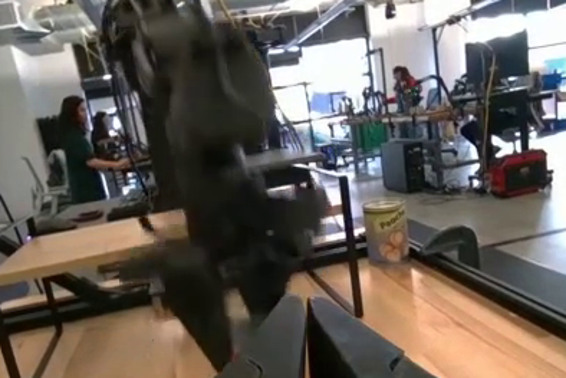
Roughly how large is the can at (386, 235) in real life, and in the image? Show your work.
Physical span ≈ 10.0 cm
Edges: (384, 199), (389, 262)
Span in the image = √((389 - 384)² + (262 - 199)²) = 63 px
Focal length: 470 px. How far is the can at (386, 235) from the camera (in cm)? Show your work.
Distance from the camera = focal length · physical span / span in the image = 470 · 10.0 / 63 = 74.6 cm
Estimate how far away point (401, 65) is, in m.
4.96
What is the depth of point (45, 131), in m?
4.76
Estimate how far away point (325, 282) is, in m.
0.72
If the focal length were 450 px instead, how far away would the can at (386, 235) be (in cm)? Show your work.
Distance from the camera = focal length · physical span / span in the image = 450 · 10.0 / 63 = 71.4 cm
